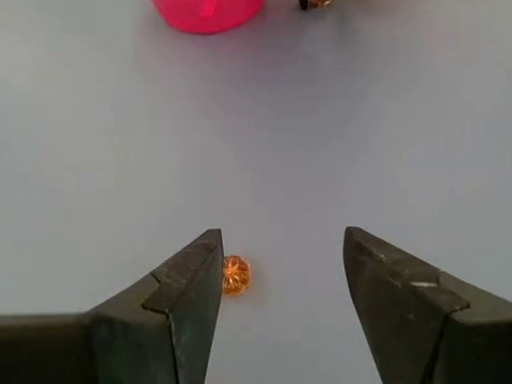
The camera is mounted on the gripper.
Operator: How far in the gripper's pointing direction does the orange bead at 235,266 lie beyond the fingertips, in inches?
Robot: 3.0in
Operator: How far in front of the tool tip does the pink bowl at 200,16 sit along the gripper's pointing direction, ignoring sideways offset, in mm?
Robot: 213mm
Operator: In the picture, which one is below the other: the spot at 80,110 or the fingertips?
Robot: the fingertips
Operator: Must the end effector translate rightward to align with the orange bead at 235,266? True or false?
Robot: false
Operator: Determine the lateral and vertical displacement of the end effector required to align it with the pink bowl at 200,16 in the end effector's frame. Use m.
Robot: left: 0.048m / up: 0.090m
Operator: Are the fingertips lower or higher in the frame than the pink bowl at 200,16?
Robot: lower
